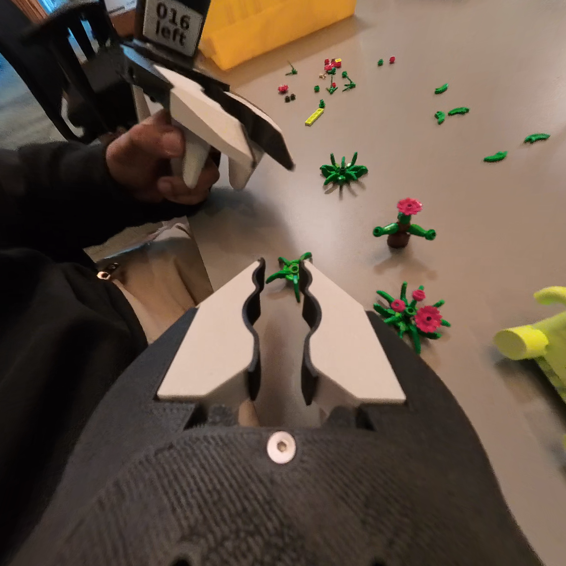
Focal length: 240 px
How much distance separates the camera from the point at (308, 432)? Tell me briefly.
It's 5.3 cm away.
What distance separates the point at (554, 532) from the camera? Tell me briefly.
It's about 10.4 cm away.
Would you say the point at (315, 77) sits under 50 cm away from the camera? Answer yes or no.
yes
